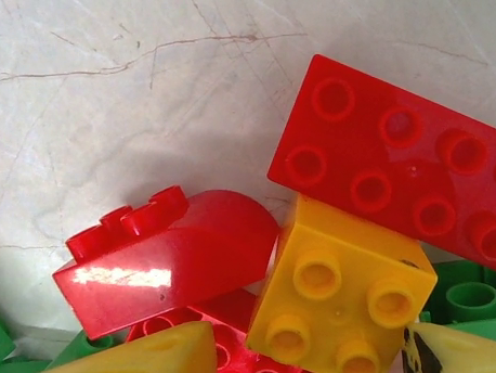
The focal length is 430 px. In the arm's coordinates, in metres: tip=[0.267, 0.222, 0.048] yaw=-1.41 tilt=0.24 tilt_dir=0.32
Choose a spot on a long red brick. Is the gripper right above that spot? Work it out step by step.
Long red brick: at (417, 177)
Where the gripper would land: (310, 342)
Error right in the picture ≈ 0.025 m
Error up in the picture ≈ 0.034 m
Picture right, in the arm's axes = (cos(yaw), sin(yaw)) = (cos(-1.41), sin(-1.41)) = (0.160, -0.987)
Picture up, in the arm's axes = (-sin(yaw), cos(yaw)) = (0.987, 0.160)
Move = error right × picture right + error up × picture up = 0.025 × (0.160, -0.987) + 0.034 × (0.987, 0.160) = (0.038, -0.019) m
Goal = tip + move = (0.267, 0.222) + (0.038, -0.019) = (0.305, 0.203) m
Length of the move = √(0.038² + (-0.019)²) = 0.042 m
Lined up (within 0.02 m)? 0.042 ≥ 0.02, so no
